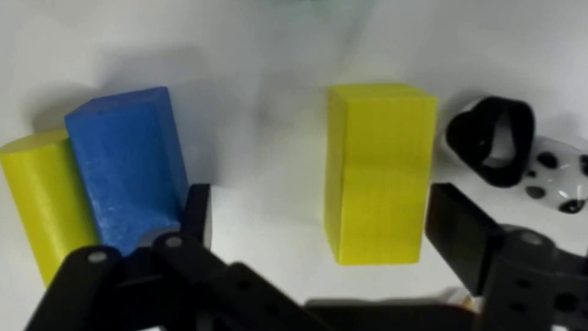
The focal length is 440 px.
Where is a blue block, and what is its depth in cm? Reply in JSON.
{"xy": [120, 170], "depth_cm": 14.3}
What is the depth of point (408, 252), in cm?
14.8
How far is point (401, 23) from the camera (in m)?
0.16
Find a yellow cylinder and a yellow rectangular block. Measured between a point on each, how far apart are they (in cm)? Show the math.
Yellow cylinder: pixel (46, 190), depth ≈ 14.8 cm
Yellow rectangular block: pixel (387, 177), depth ≈ 13.9 cm
Gap in the image plane ≈ 11.0 cm
Depth gap = 14.8 − 13.9 = 0.9 cm
Straight-line distance = √(gap in the image plane² + depth gap²) = √(11.0² + 0.9²) = 11.0 cm
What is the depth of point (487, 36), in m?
0.16
